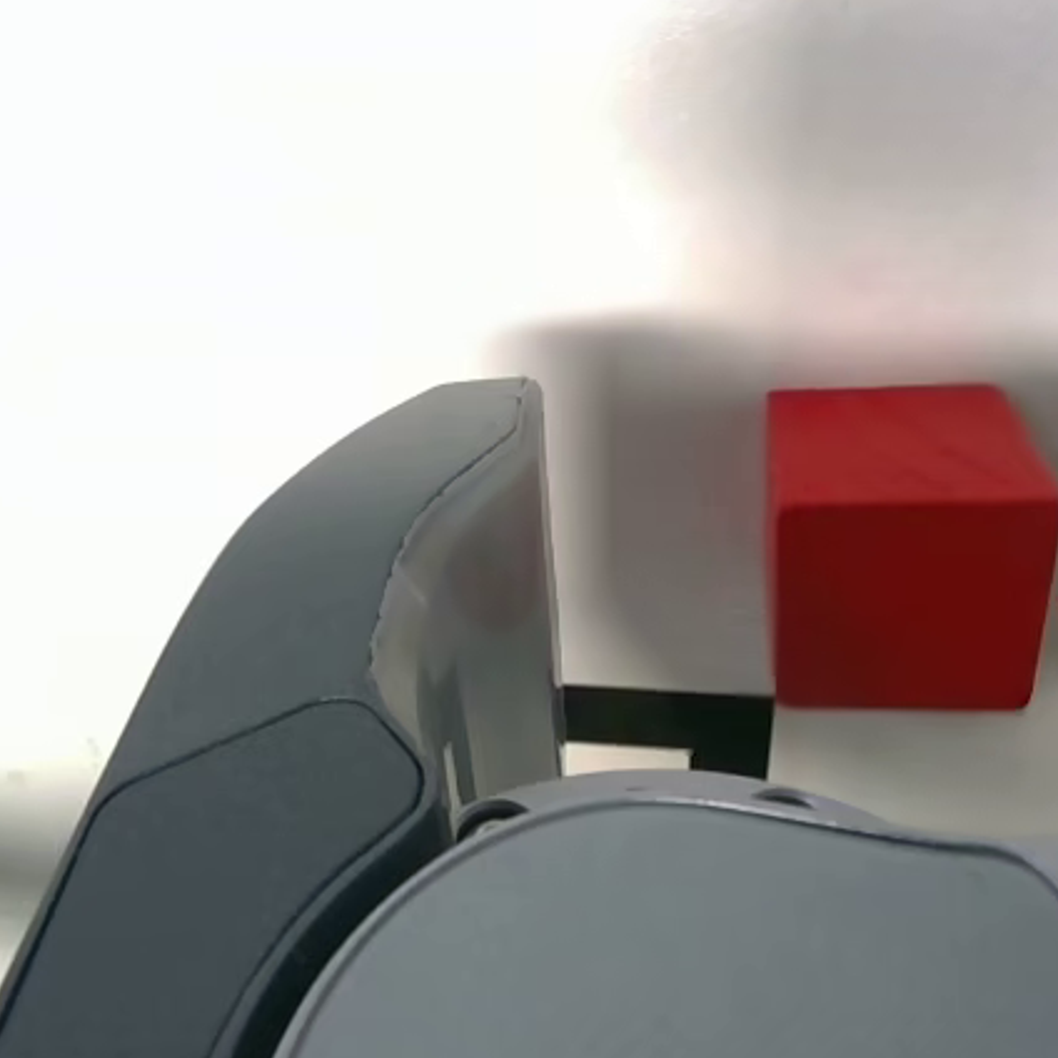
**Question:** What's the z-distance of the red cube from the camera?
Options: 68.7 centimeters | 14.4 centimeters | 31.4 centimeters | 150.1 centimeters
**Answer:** 14.4 centimeters

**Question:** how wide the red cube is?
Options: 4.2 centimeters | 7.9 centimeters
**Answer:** 4.2 centimeters

